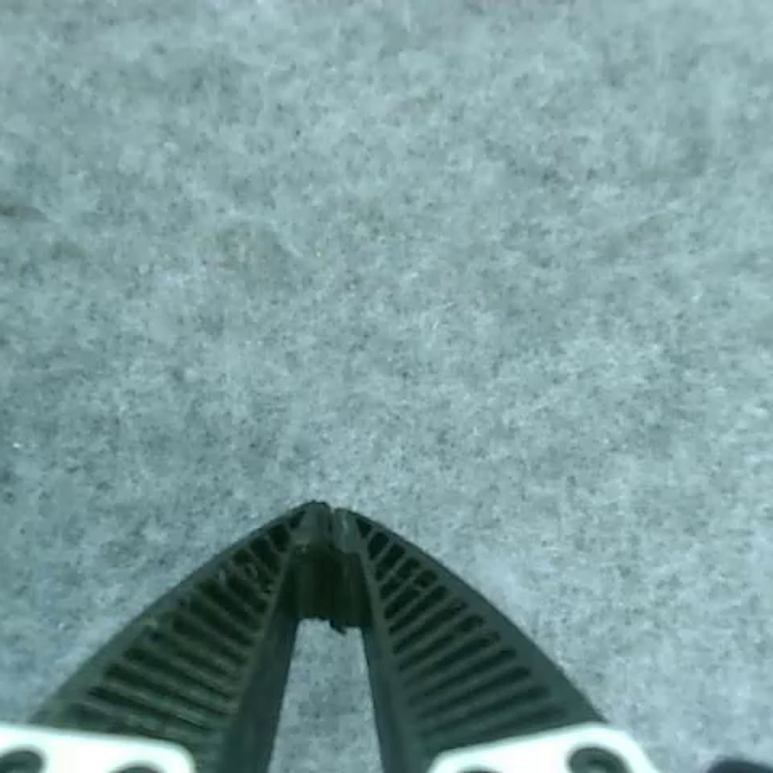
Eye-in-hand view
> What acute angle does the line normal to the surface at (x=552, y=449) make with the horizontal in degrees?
90
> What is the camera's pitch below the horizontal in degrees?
82
